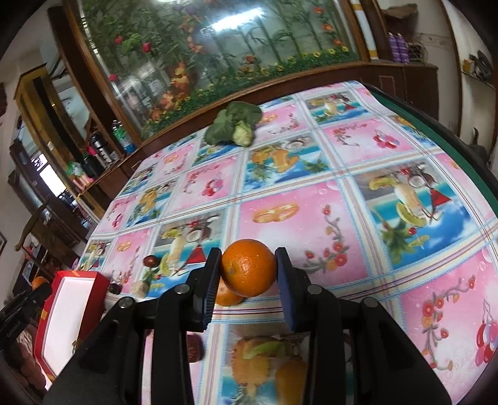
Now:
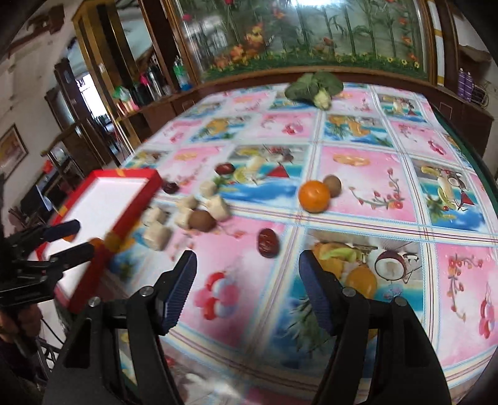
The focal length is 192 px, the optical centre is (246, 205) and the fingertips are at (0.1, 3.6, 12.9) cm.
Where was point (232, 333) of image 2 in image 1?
out of view
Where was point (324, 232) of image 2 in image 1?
[246, 326]
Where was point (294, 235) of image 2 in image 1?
[216, 333]
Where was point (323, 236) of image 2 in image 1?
[245, 331]
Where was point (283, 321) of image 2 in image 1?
out of view
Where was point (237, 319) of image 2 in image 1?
out of view
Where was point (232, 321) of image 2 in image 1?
out of view
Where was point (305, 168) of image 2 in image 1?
[222, 243]
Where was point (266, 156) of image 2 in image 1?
[186, 235]
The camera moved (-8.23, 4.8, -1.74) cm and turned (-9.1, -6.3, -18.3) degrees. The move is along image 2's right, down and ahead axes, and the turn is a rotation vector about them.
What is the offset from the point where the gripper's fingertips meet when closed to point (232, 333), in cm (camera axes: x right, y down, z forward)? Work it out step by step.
Same point in image 1: out of view, so can't triangulate
Estimated depth ≈ 11.9 cm
Right of the camera ≈ -1.1 cm
Down from the camera ≈ 9.5 cm
From the fingertips = (right, down, depth) - fingertips = (-1.1, 9.5, 11.9) - (0.1, 3.6, 12.9) = (-1.2, 5.9, -1.0) cm
Would closing now pinch that exact spot? no
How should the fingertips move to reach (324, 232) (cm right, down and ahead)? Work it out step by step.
Same point in image 1: (246, 326)
Lens distortion: too large to triangulate
Estimated depth ≈ 16.2 cm
Right of the camera ≈ 7.0 cm
Down from the camera ≈ 2.4 cm
From the fingertips = (right, down, depth) - fingertips = (7.0, 2.4, 16.2) - (0.1, 3.6, 12.9) = (6.9, -1.2, 3.3) cm
Would closing now pinch that exact spot? no
